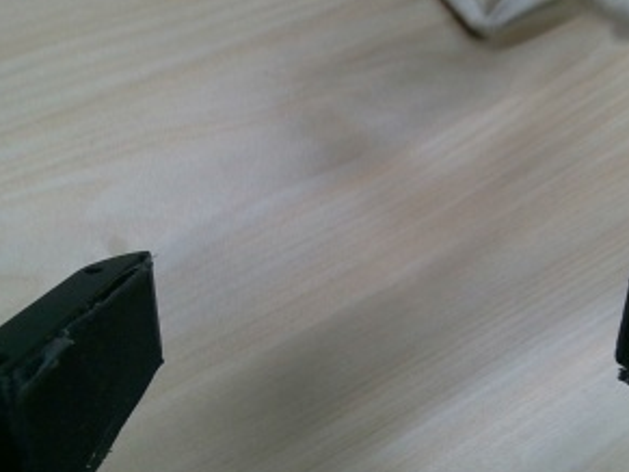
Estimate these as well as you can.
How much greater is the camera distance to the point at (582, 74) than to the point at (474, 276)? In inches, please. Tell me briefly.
1.0in.

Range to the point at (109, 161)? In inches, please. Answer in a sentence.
The depth is 6.5in.

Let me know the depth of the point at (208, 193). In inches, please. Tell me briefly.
6.4in.

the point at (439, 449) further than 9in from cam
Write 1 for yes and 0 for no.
0

